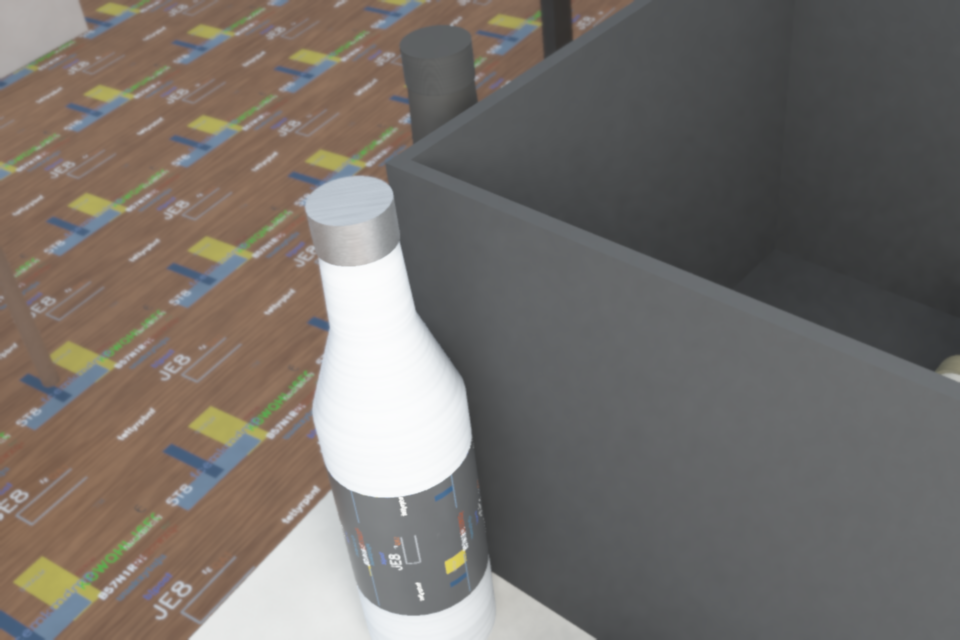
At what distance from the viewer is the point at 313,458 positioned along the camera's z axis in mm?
1682

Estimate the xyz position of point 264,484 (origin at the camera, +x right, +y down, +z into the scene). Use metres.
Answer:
(-0.306, 0.234, 1.652)

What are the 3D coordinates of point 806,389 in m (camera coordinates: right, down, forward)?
(0.097, 0.021, 0.346)

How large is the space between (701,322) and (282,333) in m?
1.60

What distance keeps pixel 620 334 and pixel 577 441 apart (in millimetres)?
68

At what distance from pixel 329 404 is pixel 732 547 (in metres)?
0.15

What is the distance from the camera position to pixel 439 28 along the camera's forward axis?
48.8 centimetres

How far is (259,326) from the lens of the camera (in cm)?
192.9

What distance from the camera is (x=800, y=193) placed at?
2.249ft

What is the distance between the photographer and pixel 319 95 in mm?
2529

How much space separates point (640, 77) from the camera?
530 millimetres

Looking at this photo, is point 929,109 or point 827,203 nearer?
point 929,109

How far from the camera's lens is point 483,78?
8.259ft

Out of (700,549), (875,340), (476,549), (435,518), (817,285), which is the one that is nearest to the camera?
(700,549)

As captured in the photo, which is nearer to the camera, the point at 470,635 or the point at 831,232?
the point at 470,635

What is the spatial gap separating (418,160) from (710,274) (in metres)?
0.28

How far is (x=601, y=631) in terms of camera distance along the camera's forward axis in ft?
1.69
